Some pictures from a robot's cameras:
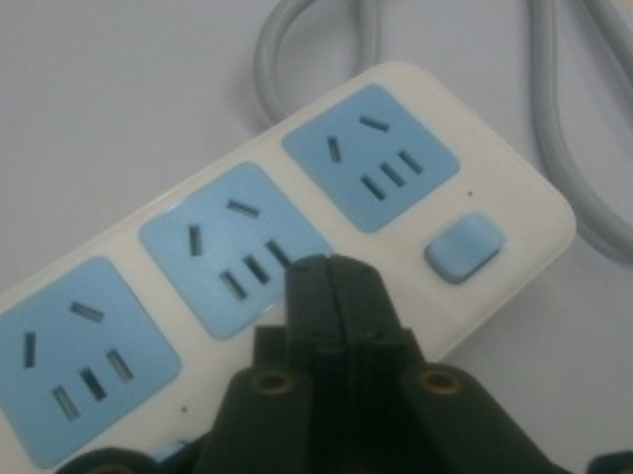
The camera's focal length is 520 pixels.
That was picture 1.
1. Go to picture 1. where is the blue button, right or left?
Right.
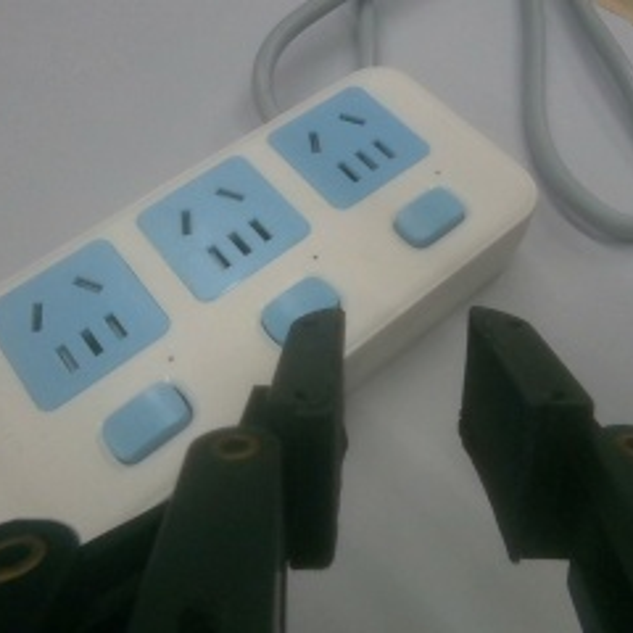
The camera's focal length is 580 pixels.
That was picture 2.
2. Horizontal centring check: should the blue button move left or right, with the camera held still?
Right.
